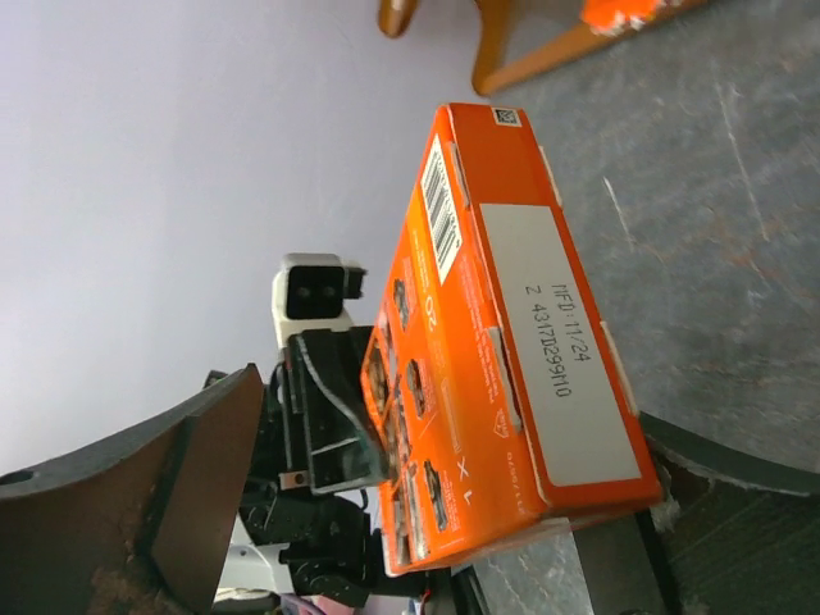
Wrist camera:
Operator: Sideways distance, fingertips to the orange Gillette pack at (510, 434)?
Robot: The lateral move that lines the hand up with the orange Gillette pack at (510, 434) is 2.0 centimeters right.
